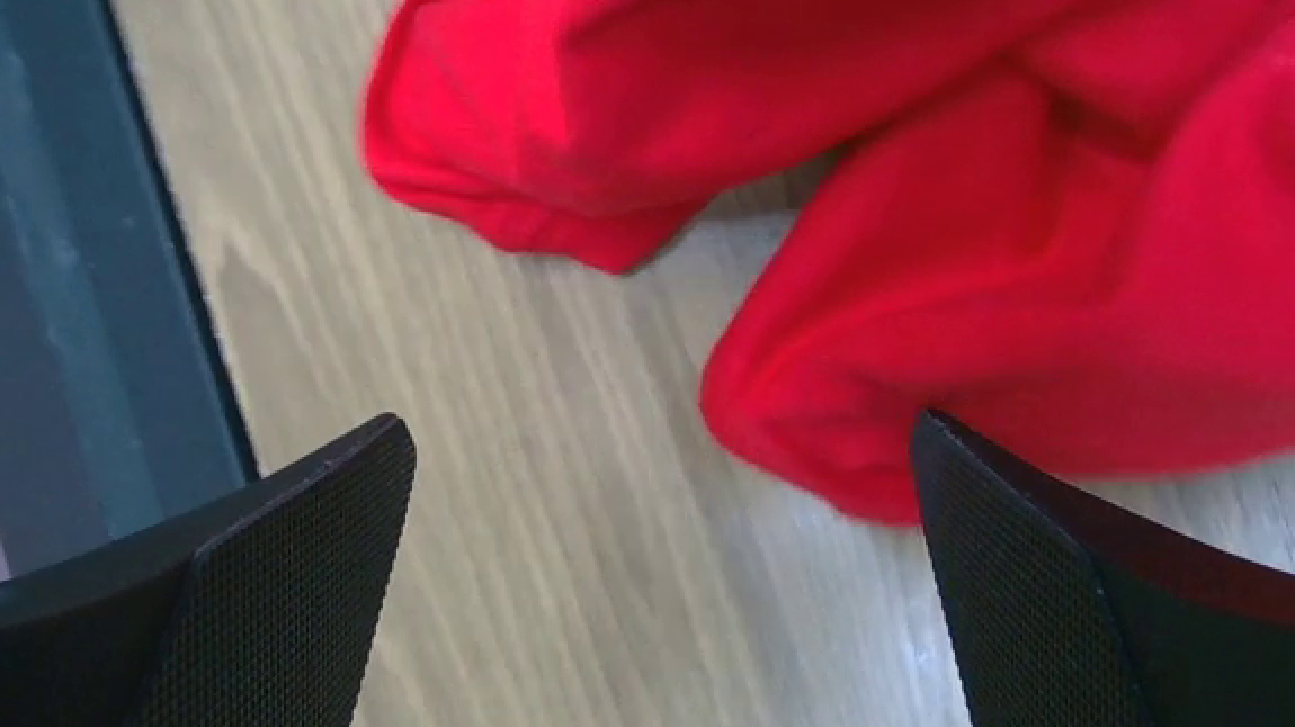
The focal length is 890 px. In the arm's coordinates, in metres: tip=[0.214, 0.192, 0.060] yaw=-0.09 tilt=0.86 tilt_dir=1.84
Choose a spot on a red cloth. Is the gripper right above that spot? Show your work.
Red cloth: pixel (1086, 7)
Spot straight below the gripper: (703, 408)
Gap right in the image ≈ 0.066 m
Gap up in the image ≈ 0.067 m
Image right, in the arm's axes = (cos(yaw), sin(yaw)) = (cos(-0.09), sin(-0.09)) = (0.996, -0.090)
Image up, in the arm's axes = (-sin(yaw), cos(yaw)) = (0.090, 0.996)
Move = gap right * image right + gap up * image up = 0.066 * (0.996, -0.090) + 0.067 * (0.090, 0.996) = (0.072, 0.061) m
Goal = tip + move = (0.214, 0.192) + (0.072, 0.061) = (0.286, 0.253) m
Distance to move = sqrt(0.072^2 + 0.061^2) = 0.094 m
Lined up (within 0.02 m)? 0.094 >= 0.02, so no
